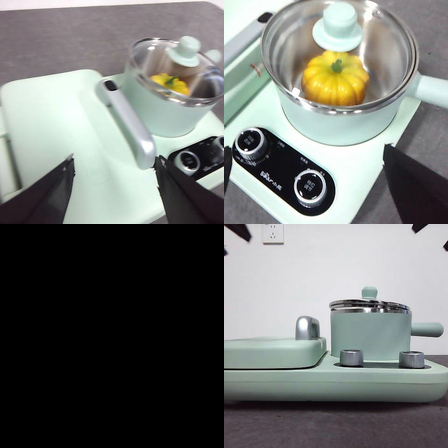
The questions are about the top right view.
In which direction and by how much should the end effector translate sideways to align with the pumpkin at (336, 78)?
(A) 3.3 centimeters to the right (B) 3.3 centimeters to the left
(A)
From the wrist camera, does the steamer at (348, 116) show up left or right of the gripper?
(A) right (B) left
(A)
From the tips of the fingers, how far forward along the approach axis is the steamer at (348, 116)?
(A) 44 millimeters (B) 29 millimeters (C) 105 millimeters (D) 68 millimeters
(C)
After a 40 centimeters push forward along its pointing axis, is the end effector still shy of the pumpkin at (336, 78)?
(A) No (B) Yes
(A)
